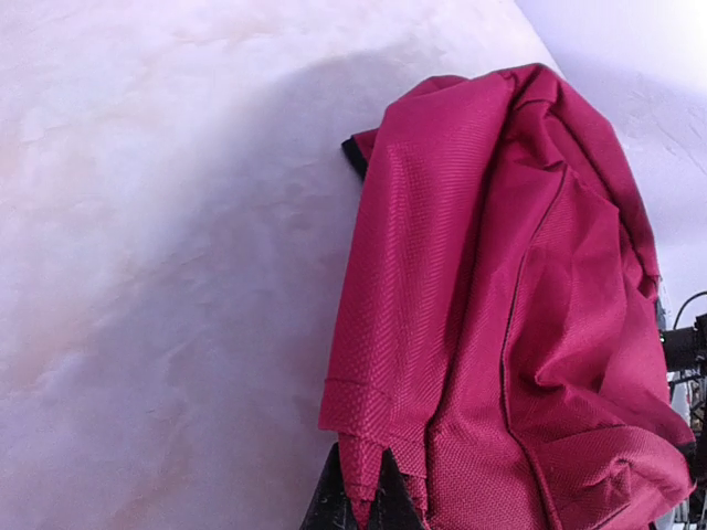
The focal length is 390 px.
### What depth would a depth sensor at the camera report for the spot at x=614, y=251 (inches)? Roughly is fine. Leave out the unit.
8

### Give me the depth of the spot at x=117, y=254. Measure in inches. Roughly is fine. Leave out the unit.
4

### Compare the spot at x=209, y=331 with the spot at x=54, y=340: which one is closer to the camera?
spot at x=54, y=340

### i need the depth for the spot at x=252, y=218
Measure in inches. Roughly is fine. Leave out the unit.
5

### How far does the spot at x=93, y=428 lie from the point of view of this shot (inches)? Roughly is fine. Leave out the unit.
3

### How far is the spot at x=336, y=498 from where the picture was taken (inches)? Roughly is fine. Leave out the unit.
3

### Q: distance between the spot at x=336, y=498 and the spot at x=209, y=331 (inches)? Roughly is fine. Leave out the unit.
3

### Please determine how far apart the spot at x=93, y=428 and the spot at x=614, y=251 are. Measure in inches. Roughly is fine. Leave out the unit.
10

